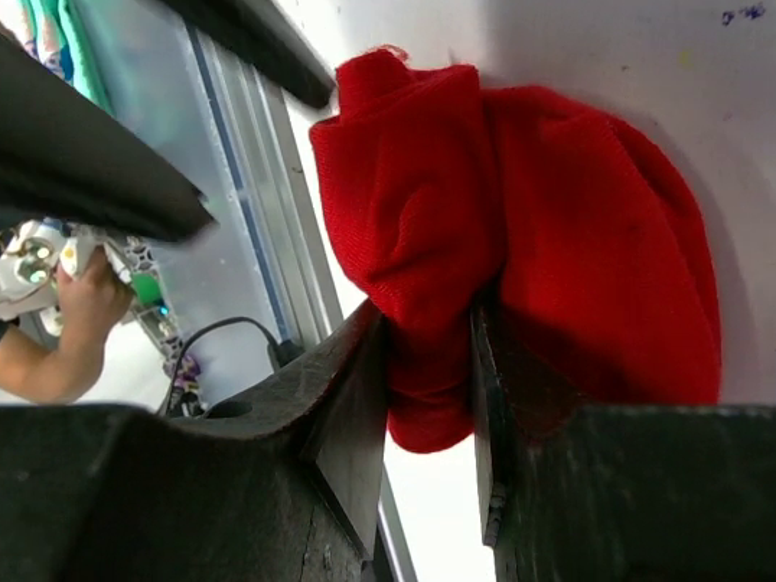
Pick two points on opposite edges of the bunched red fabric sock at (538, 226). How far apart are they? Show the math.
Actual size ≈ 7.1 cm
Endpoints: (338, 261), (694, 199)
Size in pixels = √((694 − 338)² + (261 − 199)²) = 361 px
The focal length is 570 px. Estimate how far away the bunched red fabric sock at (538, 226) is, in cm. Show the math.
Depth = focal length × actual size / size in pixels = 570 × 7.1 / 361 = 11.2 cm
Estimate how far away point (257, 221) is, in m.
0.29
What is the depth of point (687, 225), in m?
0.10
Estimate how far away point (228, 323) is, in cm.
43.9
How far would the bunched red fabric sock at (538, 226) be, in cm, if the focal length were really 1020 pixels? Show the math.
Depth = focal length × actual size / size in pixels = 1020 × 7.1 / 361 = 20.1 cm
